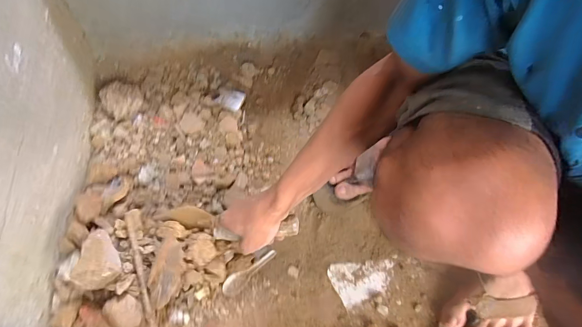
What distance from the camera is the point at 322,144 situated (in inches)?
17.53

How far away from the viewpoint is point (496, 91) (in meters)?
0.30

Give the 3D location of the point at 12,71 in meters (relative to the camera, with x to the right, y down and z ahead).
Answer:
(-0.387, -0.127, 0.425)

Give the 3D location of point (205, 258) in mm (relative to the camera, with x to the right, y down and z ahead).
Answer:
(-140, 155, 525)

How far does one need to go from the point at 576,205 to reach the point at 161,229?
543 mm

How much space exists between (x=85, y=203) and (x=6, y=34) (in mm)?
267

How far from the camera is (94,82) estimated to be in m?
0.64

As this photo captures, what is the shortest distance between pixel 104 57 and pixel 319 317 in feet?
2.24

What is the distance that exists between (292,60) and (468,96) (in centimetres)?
51.5

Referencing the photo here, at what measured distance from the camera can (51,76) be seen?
1.668ft

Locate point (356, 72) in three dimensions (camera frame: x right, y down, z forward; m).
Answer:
(0.157, -0.220, 0.774)

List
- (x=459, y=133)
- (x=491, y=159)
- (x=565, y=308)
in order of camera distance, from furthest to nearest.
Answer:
(x=565, y=308)
(x=459, y=133)
(x=491, y=159)

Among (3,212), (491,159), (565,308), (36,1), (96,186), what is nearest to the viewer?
(491,159)

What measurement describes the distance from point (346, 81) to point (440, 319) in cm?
53.2

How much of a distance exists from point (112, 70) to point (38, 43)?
0.20 metres

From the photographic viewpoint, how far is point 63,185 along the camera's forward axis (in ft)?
1.70

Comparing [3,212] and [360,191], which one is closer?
[3,212]

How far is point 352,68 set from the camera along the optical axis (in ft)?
2.51

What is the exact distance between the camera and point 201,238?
540 millimetres

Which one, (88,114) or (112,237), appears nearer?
(112,237)

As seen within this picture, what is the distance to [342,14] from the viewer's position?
2.103ft

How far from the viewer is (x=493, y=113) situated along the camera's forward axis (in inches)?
10.94

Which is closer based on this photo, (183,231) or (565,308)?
(565,308)
